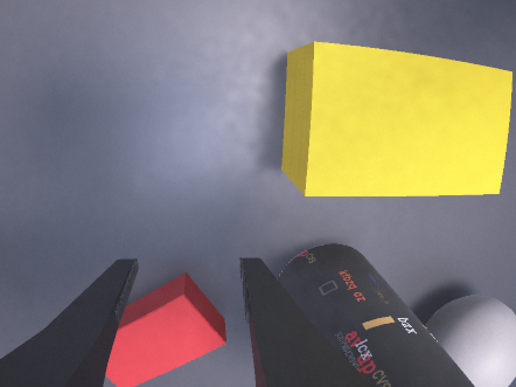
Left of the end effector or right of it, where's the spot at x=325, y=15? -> The answer is right.
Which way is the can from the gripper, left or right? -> My answer: right.
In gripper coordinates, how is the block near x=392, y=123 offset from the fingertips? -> The fingertips need to go 0.073 m to the right, 0.046 m up and 0.013 m forward.
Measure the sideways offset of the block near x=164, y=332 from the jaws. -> For the block near x=164, y=332: 0.015 m to the left.
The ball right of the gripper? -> yes
